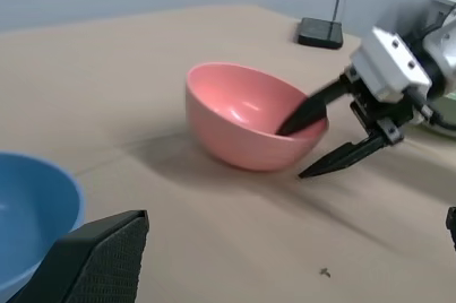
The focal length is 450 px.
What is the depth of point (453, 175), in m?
0.421
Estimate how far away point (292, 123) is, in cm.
38.2
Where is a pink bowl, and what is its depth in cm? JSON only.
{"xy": [239, 104], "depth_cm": 43.3}
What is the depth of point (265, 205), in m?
0.351
